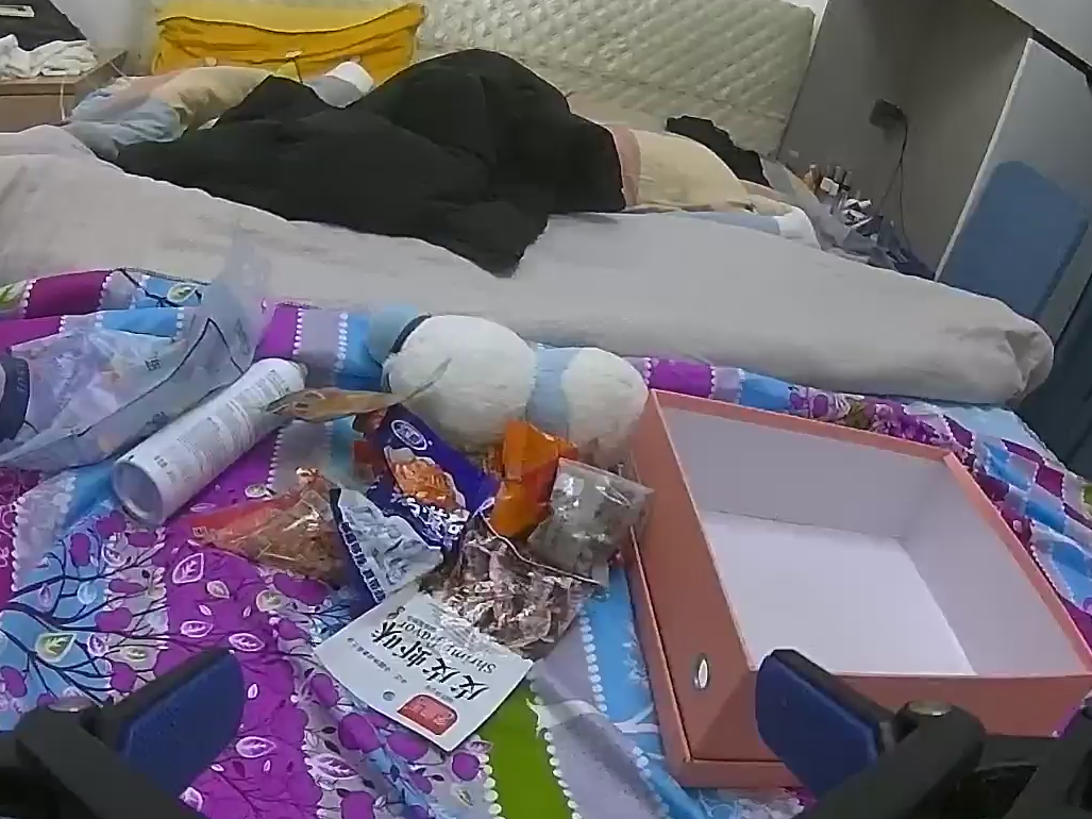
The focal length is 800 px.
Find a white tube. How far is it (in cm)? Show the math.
Position in the image: (208, 434)
Edge pixels: (190, 409), (234, 463)
Apparent span = sqrt((234 - 190)**2 + (463 - 409)**2) = 70 px
Actual span ~ 5.6 cm
Distance = focal length * actual span / apparent span = 800 * 5.6 / 70 = 64.0 cm
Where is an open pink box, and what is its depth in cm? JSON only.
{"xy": [853, 568], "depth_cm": 72.7}
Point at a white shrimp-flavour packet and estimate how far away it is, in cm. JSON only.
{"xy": [423, 665], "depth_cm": 53.0}
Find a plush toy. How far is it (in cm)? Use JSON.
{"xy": [504, 378], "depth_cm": 69.4}
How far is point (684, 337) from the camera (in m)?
0.91
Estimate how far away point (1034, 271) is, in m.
1.71
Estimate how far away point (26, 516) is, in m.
0.51
